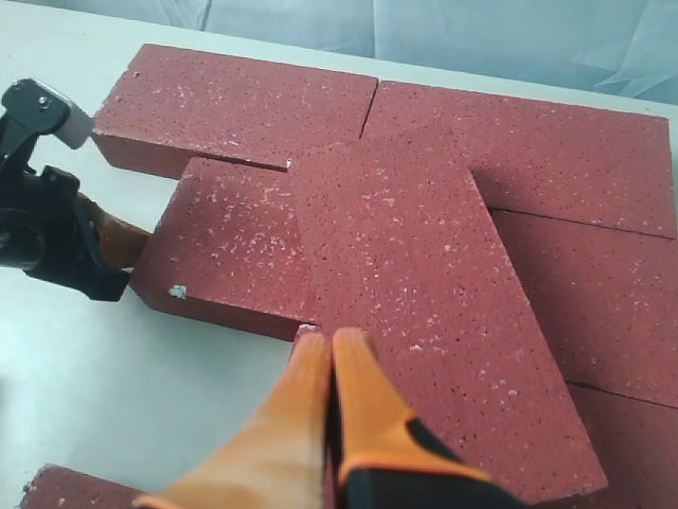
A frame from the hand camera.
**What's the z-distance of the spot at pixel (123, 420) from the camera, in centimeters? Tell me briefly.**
Looking through the camera, the spot at pixel (123, 420) is about 36.8 cm away.

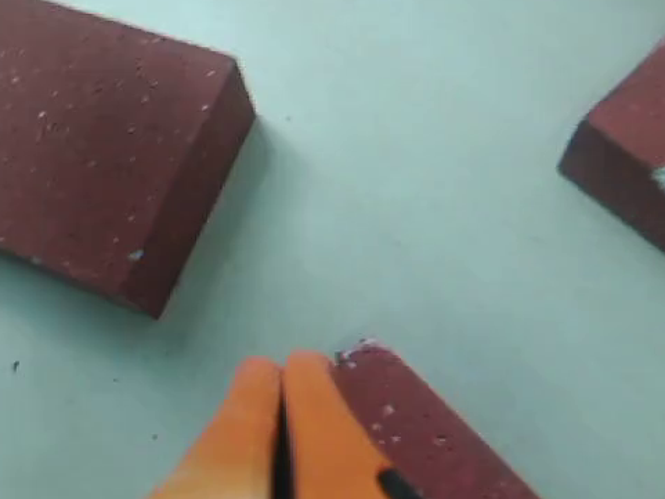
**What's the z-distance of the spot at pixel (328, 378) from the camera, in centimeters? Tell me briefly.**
Looking through the camera, the spot at pixel (328, 378) is about 10.6 cm away.

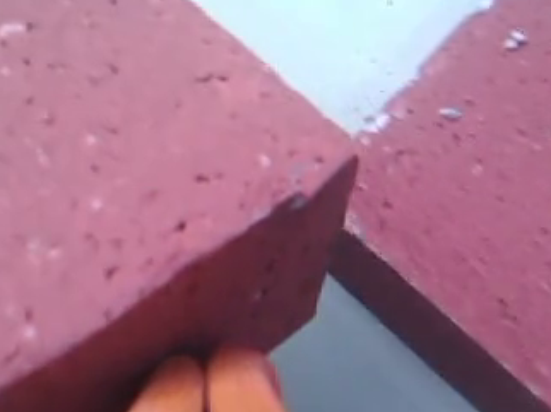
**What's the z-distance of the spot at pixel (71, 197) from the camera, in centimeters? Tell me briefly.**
Looking through the camera, the spot at pixel (71, 197) is about 10.8 cm away.

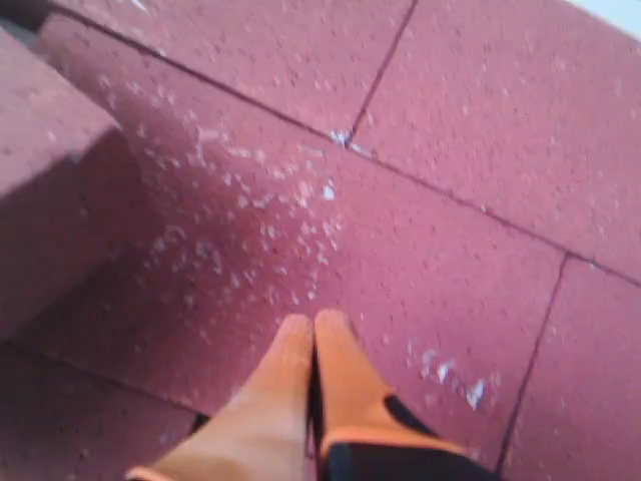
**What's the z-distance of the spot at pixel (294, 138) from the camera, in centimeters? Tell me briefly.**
Looking through the camera, the spot at pixel (294, 138) is about 20.0 cm away.

